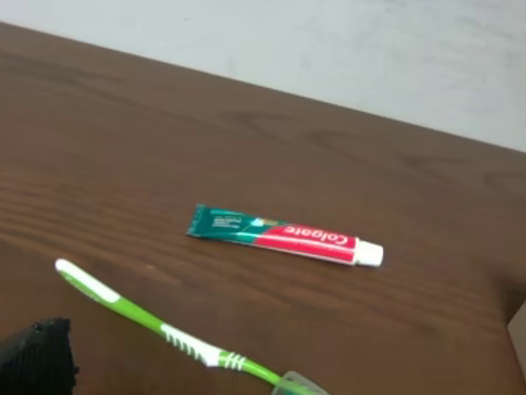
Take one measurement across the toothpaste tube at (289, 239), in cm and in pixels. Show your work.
True size ≈ 14.7 cm
Opposite edges: (192, 219), (381, 258)
Size in pixels = √((381 - 192)² + (258 - 219)²) = 193 px
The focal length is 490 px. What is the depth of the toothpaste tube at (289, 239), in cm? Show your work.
Depth = focal length · true size / size in pixels = 490 · 14.7 / 193 = 37.3 cm
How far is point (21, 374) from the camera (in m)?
0.078
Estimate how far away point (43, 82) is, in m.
0.496
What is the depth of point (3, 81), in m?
0.480
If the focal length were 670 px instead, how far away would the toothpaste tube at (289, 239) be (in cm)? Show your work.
Depth = focal length · true size / size in pixels = 670 · 14.7 / 193 = 51.0 cm
